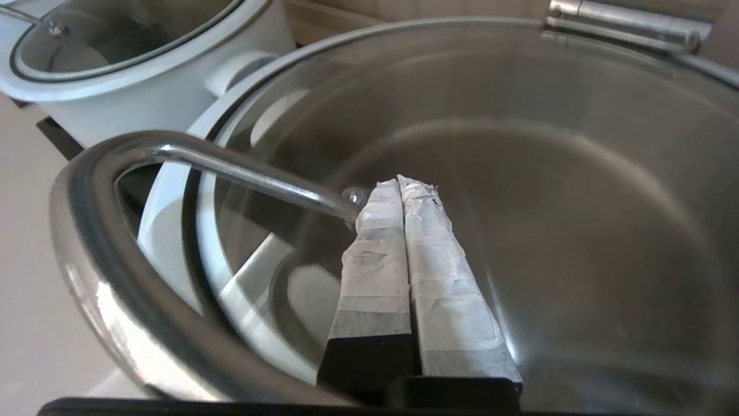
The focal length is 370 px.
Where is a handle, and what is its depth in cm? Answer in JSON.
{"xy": [252, 59], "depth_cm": 37.6}
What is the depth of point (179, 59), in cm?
35.8
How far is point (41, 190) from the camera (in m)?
0.461
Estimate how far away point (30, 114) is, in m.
0.591
